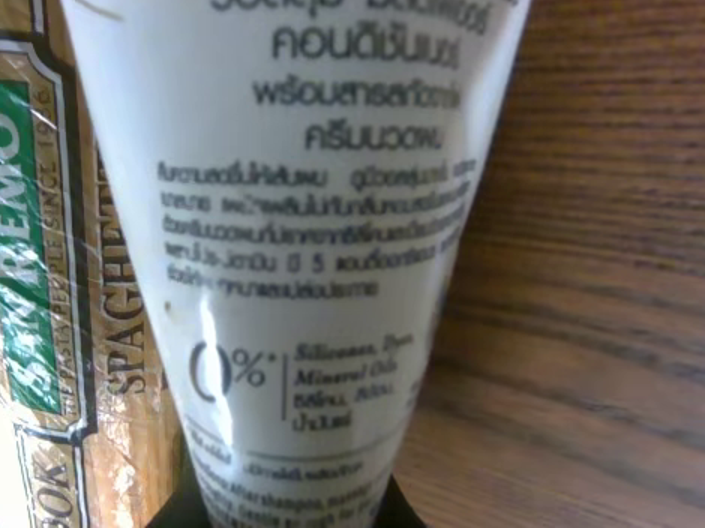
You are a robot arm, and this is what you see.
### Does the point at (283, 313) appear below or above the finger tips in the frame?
above

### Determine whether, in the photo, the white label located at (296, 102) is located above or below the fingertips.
above

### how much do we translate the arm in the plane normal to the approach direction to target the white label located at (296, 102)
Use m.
0.001 metres to the right; 0.066 metres up

